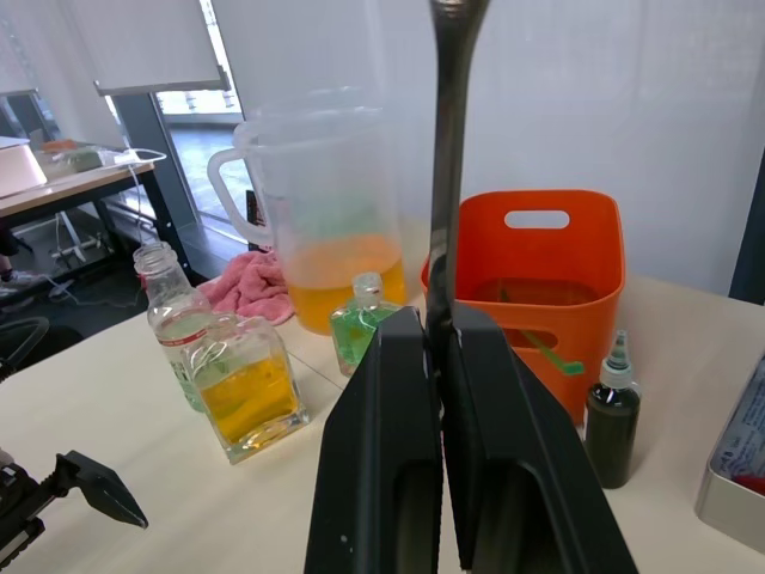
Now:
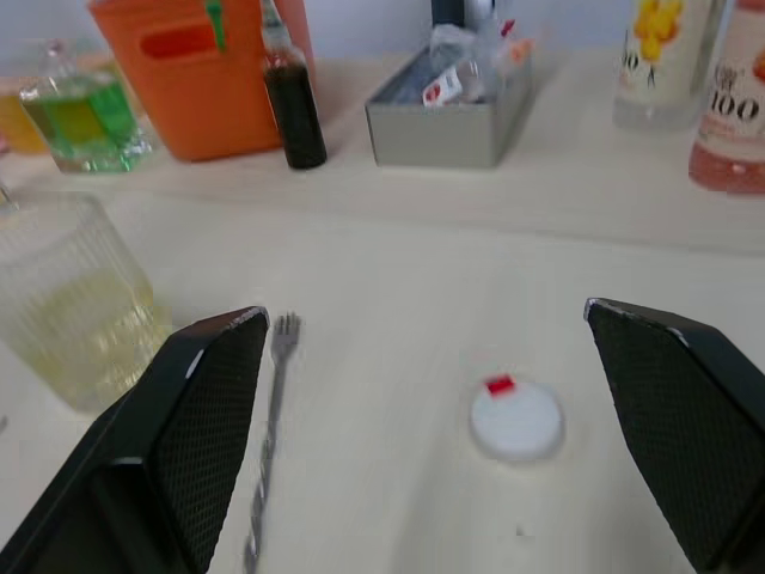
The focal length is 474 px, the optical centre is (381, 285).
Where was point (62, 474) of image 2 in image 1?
on the gripper
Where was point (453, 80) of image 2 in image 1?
out of view
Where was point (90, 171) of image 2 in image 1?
hidden
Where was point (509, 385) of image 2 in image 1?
out of view
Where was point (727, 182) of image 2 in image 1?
out of view
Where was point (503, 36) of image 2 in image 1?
out of view
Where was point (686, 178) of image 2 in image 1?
out of view
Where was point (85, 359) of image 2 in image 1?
out of view
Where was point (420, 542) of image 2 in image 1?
out of view
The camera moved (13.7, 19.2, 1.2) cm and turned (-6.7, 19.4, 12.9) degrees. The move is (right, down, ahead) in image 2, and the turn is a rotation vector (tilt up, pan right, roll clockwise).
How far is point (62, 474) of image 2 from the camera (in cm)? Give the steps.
In image 1: it moves with the camera, so can't triangulate
Depth: about 5.8 cm
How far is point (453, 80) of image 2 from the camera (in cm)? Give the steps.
In image 1: out of view, so can't triangulate
Depth: about 35.8 cm
